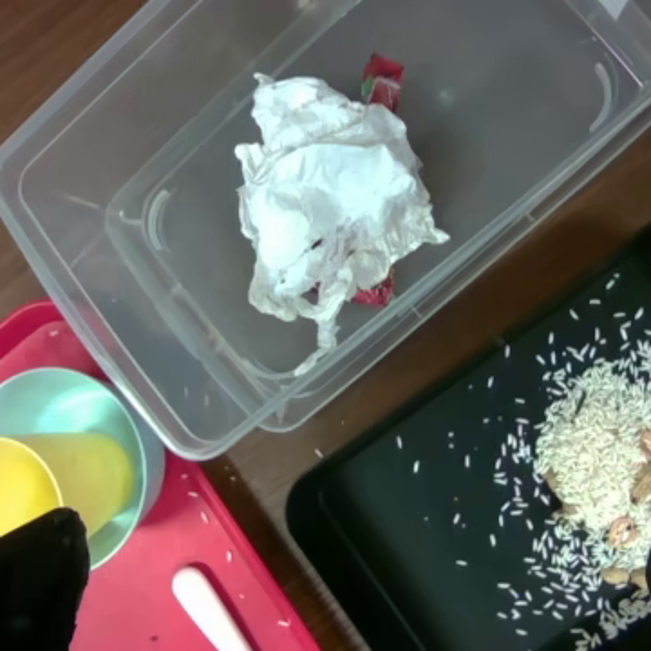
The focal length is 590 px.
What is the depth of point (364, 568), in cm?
35.0
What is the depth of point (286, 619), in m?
0.345
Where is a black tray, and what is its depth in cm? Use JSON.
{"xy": [382, 543], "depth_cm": 34.9}
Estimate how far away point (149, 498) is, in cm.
32.2
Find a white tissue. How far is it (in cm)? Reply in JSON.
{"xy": [333, 196], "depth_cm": 31.2}
